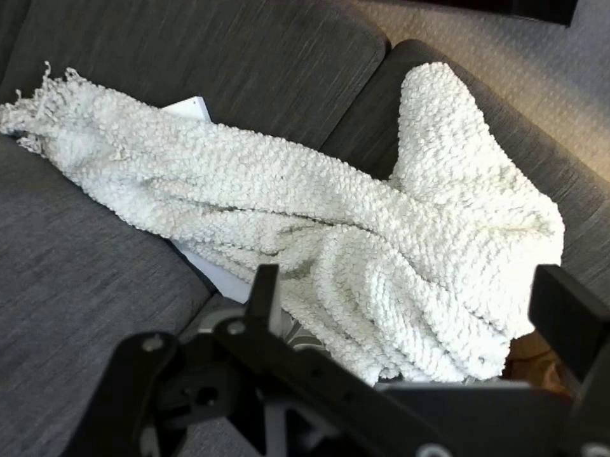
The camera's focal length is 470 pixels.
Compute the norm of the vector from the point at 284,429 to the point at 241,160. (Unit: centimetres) ~76.9 centimeters
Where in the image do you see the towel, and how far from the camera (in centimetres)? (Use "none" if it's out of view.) 316,183, 80.9 centimeters
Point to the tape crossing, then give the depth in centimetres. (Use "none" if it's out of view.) none
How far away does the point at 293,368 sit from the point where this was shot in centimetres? ~9.3 centimeters
